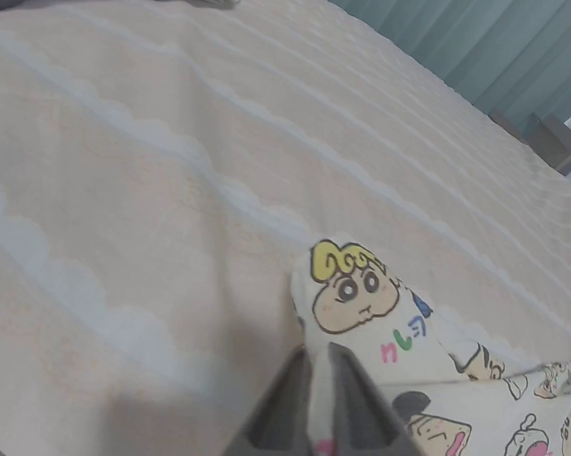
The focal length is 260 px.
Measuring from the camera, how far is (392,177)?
197mm

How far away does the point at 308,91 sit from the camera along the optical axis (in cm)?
22.3

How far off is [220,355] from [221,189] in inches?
2.85

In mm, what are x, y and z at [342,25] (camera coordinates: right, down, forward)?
(125, -491, 519)

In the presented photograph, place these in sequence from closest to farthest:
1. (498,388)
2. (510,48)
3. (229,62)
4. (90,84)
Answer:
1. (498,388)
2. (90,84)
3. (229,62)
4. (510,48)

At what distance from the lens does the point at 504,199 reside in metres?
0.31

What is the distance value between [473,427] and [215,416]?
0.385 feet

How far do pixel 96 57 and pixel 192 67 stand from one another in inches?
2.70

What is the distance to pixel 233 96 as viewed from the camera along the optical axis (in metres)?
0.17

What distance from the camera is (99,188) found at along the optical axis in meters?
0.10

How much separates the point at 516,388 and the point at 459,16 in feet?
4.53

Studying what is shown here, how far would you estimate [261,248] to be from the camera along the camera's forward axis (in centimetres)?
11.6

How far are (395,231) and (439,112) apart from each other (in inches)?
16.14

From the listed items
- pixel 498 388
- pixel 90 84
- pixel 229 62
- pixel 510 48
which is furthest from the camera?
pixel 510 48

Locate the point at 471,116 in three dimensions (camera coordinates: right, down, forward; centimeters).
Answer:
(53.3, -32.3, 60.3)

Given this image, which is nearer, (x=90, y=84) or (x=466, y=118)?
(x=90, y=84)

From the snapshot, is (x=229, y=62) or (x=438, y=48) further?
(x=438, y=48)

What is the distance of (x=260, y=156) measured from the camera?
14.8 centimetres

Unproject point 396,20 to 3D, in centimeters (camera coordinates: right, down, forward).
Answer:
(47.4, -93.4, 90.2)

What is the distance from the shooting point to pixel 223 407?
75 mm

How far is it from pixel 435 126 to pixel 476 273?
26.7 centimetres

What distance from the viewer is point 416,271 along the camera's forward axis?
0.15 meters
